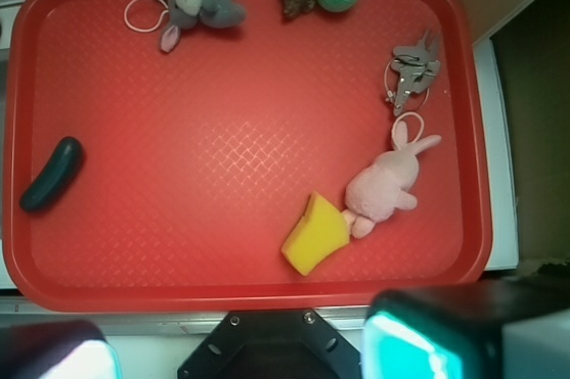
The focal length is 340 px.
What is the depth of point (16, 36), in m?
0.277
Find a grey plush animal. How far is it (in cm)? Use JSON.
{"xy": [196, 2], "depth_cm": 26.8}
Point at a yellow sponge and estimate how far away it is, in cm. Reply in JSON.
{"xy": [315, 234], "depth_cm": 25.3}
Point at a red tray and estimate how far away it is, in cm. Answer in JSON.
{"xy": [188, 247], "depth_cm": 28.4}
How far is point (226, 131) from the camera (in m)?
0.290
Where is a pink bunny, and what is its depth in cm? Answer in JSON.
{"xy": [386, 183], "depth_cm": 25.3}
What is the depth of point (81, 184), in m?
0.286
